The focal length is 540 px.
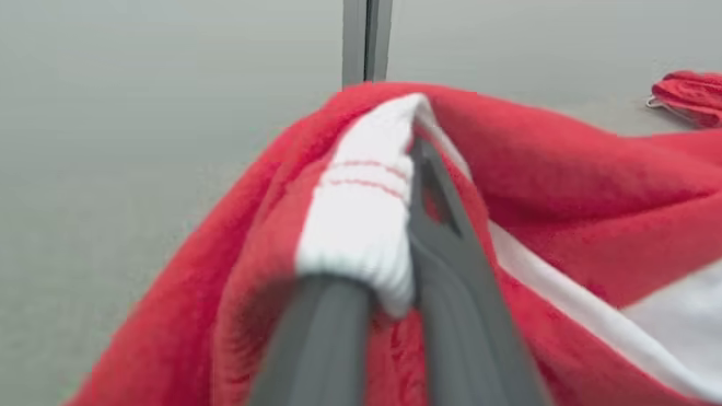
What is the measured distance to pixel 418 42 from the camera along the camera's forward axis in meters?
0.691

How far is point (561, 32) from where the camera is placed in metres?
0.741

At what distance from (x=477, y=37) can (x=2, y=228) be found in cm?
59.7

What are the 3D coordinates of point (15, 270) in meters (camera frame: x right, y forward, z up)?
(-0.150, 0.252, -0.029)

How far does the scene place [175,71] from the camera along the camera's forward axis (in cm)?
62.4

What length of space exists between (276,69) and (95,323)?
1.554ft

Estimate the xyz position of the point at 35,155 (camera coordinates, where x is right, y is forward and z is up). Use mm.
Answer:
(-373, 645, 56)

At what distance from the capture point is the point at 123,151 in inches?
26.37

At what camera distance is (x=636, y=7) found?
2.451ft

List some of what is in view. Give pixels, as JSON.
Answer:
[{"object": "cloth", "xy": [581, 201]}]

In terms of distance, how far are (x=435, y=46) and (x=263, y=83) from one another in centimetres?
23.4

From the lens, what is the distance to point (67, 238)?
10.62 inches

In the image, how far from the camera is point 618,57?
79.8cm

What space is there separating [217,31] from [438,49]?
0.287 meters

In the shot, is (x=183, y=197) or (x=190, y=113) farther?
(x=190, y=113)

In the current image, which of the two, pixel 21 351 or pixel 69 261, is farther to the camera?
pixel 69 261

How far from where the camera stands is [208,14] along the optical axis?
0.592 meters

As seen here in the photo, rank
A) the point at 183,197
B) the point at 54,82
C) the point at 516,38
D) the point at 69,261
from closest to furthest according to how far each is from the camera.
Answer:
the point at 69,261 < the point at 183,197 < the point at 54,82 < the point at 516,38
